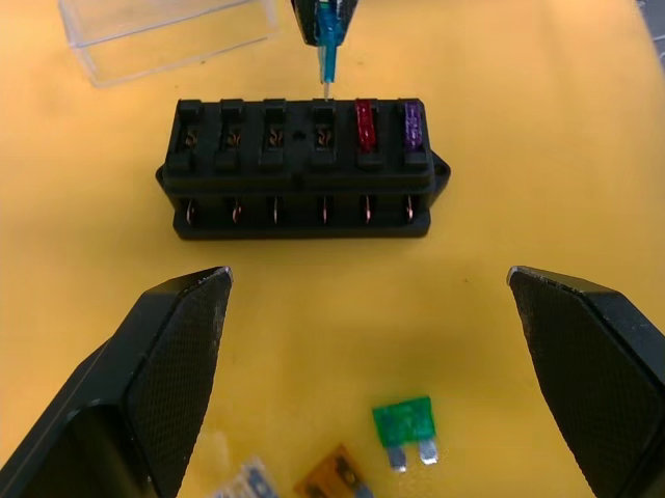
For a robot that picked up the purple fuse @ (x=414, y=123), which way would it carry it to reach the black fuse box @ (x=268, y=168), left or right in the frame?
Left
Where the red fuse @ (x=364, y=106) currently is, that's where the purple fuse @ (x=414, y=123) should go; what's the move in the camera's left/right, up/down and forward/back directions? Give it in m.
0.016 m left, then 0.007 m up, then 0.004 m forward
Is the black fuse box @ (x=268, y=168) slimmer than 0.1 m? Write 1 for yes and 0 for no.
1
